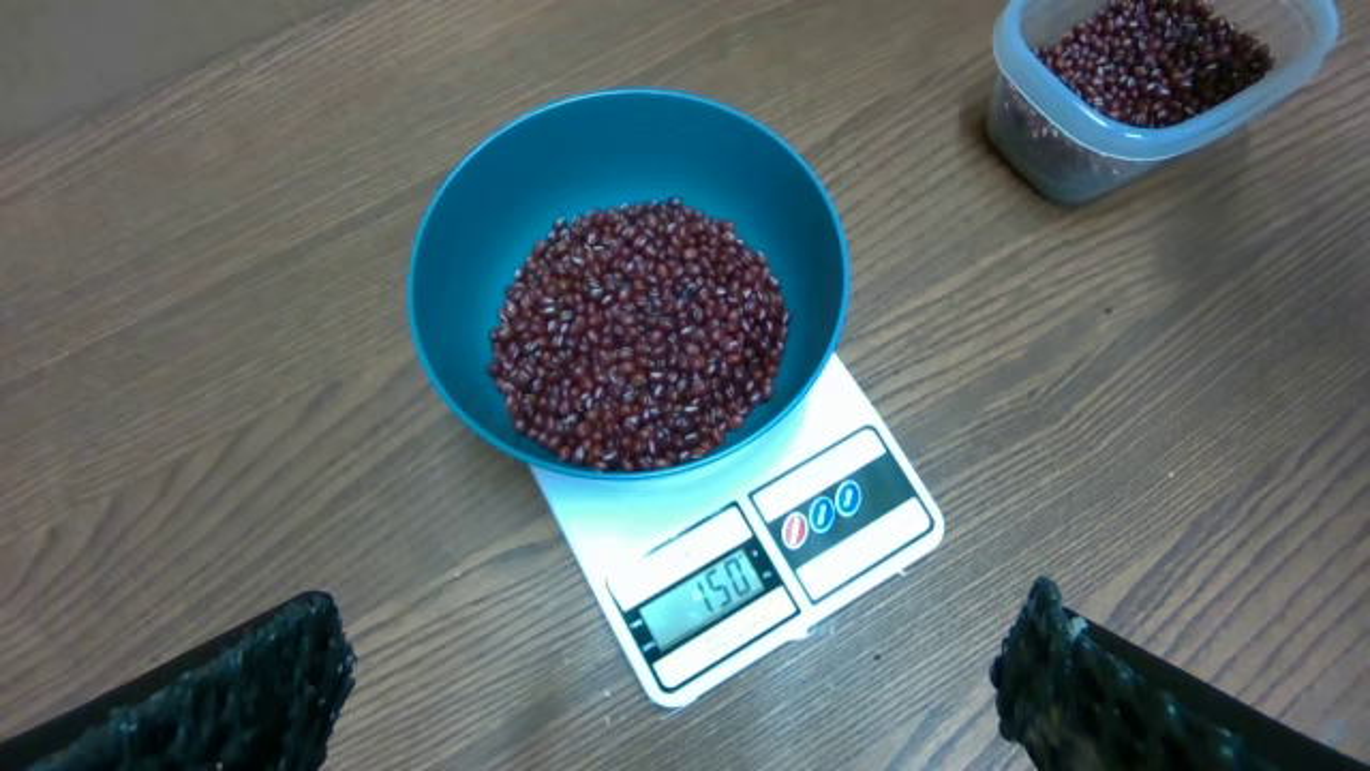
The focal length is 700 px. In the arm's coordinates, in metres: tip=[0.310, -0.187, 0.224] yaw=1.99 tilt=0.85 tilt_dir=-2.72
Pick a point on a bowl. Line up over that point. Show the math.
Bowl: pixel (611, 148)
Going straight down, the gripper lands at: (688, 662)
Gap right in the image ≈ -0.036 m
Gap up in the image ≈ 0.215 m
Image right, in the arm's axes = (cos(yaw), sin(yaw)) = (cos(1.99), sin(1.99)) = (-0.407, 0.913)
Image up, in the arm's axes = (-sin(yaw), cos(yaw)) = (-0.913, -0.407)
Move = gap right × image right + gap up × image up = -0.036 × (-0.407, 0.913) + 0.215 × (-0.913, -0.407) = (-0.182, -0.120) m
Target = tip + move = (0.310, -0.187) + (-0.182, -0.120) = (0.128, -0.307) m
Distance to move = √((-0.182)² + (-0.120)²) = 0.218 m
Lined up before the move (within 0.02 m)? 0.218 ≥ 0.02, so no
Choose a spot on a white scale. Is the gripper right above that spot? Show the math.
White scale: pixel (731, 549)
Going straight down, the gripper lands at: (688, 662)
Gap right in the image ≈ 0.019 m
Gap up in the image ≈ 0.047 m
Image right, in the arm's axes = (cos(yaw), sin(yaw)) = (cos(1.99), sin(1.99)) = (-0.407, 0.913)
Image up, in the arm's axes = (-sin(yaw), cos(yaw)) = (-0.913, -0.407)
Move = gap right × image right + gap up × image up = 0.019 × (-0.407, 0.913) + 0.047 × (-0.913, -0.407) = (-0.051, -0.002) m
Target = tip + move = (0.310, -0.187) + (-0.051, -0.002) = (0.259, -0.189) m
Distance to move = √((-0.051)² + (-0.002)²) = 0.051 m
Lined up (within 0.02 m)? 0.051 ≥ 0.02, so no
